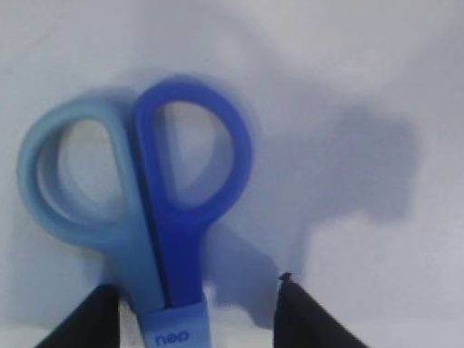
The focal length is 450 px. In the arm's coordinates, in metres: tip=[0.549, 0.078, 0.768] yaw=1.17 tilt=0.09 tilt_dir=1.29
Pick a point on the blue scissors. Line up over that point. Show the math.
Blue scissors: at (161, 241)
Spot straight below the gripper: (196, 316)
Error right in the image ≈ -0.009 m
Error up in the image ≈ 0.023 m
Image right, in the arm's axes = (cos(yaw), sin(yaw)) = (cos(1.17), sin(1.17)) = (0.390, 0.921)
Image up, in the arm's axes = (-sin(yaw), cos(yaw)) = (-0.921, 0.390)
Move = error right × image right + error up × image up = -0.009 × (0.390, 0.921) + 0.023 × (-0.921, 0.390) = (-0.025, 0.001) m
New position = tip + move = (0.549, 0.078) + (-0.025, 0.001) = (0.524, 0.079) m
Distance to move = √((-0.025)² + 0.001²) = 0.025 m
Lined up to begin with (within 0.02 m)? 0.025 ≥ 0.02, so no
